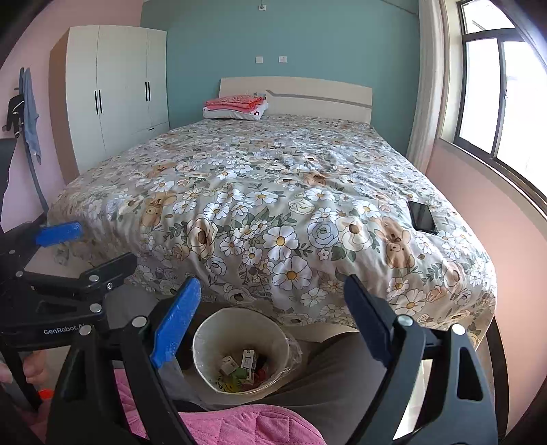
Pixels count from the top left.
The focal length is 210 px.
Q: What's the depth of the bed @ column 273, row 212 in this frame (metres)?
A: 0.469 metres
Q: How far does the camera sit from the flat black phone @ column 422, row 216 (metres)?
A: 0.514 metres
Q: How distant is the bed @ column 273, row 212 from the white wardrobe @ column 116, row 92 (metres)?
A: 2.465 metres
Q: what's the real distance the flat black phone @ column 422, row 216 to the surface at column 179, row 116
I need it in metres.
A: 3.070 metres
